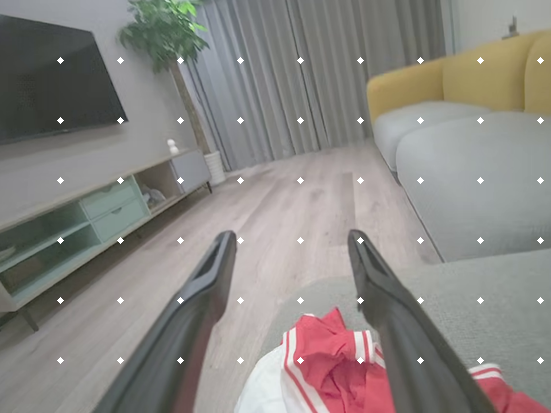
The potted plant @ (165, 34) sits 9 ft from the camera.
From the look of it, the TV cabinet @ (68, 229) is 5 ft from the camera.
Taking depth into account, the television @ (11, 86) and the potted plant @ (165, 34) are 5 ft apart.
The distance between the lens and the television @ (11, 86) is 5 ft.
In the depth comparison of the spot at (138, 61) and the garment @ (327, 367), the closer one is the garment @ (327, 367).
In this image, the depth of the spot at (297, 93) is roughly 12 ft.
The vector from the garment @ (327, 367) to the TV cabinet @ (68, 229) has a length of 6 ft.
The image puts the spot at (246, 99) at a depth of 12 ft.
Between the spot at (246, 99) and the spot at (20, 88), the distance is 8 ft.
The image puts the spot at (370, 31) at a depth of 10 ft.
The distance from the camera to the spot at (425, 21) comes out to 10 ft.
